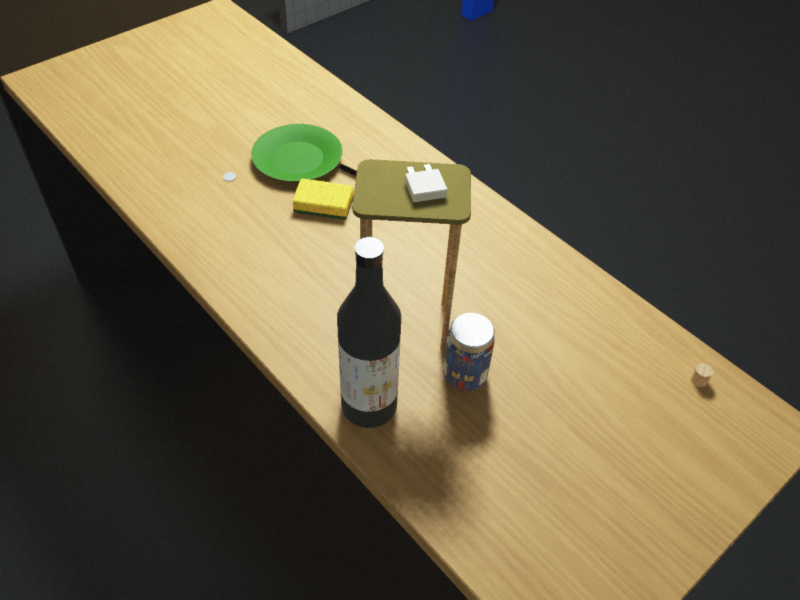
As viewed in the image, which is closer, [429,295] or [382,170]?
[382,170]

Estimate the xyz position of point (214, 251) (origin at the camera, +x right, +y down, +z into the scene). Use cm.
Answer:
(-29.4, -7.7, 122.4)

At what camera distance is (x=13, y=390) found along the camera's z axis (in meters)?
1.77

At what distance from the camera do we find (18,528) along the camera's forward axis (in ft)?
5.11

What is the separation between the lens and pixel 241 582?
1.50 m

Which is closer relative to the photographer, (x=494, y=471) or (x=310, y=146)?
(x=494, y=471)

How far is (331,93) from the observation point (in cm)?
151.3

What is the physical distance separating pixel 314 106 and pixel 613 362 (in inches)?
29.90

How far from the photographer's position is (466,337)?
1.00m

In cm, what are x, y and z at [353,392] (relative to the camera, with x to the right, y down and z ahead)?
(-5.8, 11.6, 96.8)

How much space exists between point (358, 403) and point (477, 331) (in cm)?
18.0

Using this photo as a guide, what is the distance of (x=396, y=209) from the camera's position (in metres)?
0.92

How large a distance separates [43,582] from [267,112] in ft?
3.28

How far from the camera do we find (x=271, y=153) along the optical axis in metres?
1.38

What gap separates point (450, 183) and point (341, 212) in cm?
35.6

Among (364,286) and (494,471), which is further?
(494,471)

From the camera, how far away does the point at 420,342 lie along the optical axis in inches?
44.02
